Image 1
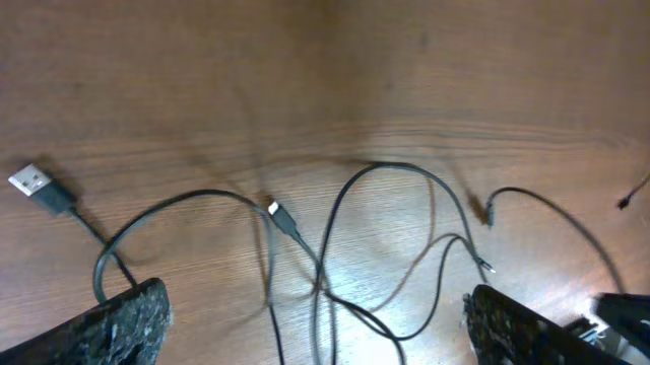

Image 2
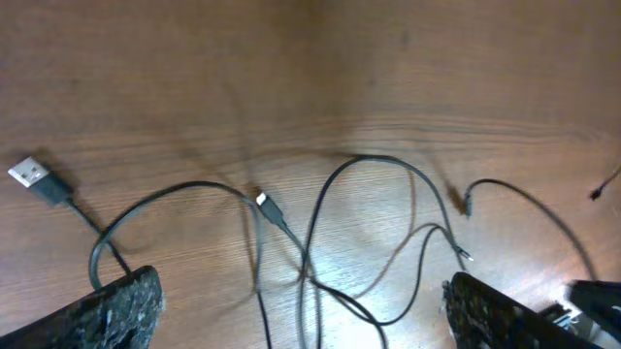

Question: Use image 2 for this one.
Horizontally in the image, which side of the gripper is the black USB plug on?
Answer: Left

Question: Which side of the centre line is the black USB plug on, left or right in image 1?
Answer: Left

